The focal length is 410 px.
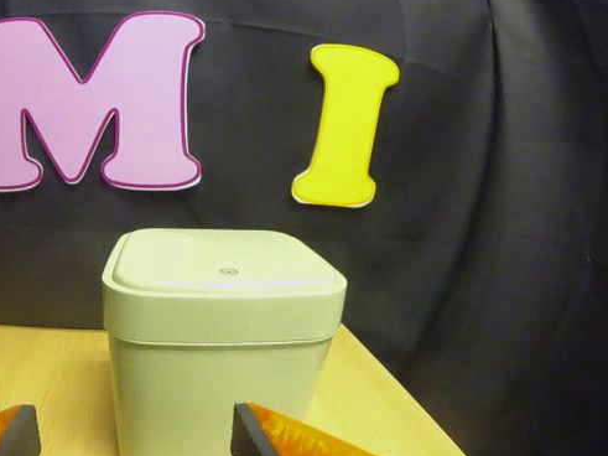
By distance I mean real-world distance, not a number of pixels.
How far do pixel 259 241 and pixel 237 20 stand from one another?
1.206 ft

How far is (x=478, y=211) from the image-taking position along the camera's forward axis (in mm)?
799

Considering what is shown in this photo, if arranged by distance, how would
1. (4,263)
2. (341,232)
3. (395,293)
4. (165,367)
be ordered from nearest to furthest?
(165,367) → (4,263) → (341,232) → (395,293)

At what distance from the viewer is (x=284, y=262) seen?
0.356 m

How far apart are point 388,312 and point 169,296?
655 millimetres

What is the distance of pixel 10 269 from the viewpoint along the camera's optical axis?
0.525 meters

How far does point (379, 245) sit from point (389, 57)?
38.1cm

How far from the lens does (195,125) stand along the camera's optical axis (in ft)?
1.799

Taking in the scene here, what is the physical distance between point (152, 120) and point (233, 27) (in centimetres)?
20.0

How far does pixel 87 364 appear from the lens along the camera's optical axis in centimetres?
53.1

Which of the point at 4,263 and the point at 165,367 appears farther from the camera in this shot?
the point at 4,263

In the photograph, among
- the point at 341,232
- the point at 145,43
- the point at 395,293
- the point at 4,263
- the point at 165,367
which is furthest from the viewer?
the point at 395,293

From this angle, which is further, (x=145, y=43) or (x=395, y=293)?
(x=395, y=293)

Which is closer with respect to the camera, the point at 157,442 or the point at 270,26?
the point at 157,442

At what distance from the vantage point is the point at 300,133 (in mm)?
614

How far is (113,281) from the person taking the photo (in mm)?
273

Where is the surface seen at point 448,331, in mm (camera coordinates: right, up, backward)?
(342, -240, -826)

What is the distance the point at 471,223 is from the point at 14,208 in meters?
0.860

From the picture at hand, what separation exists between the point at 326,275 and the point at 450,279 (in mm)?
606

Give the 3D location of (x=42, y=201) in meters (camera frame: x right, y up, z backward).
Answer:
(-0.380, 0.050, -0.498)

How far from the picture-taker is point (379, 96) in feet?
2.084

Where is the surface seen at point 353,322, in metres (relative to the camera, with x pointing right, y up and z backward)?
(0.115, -0.217, -0.826)

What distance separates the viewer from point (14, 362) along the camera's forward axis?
1.585 feet
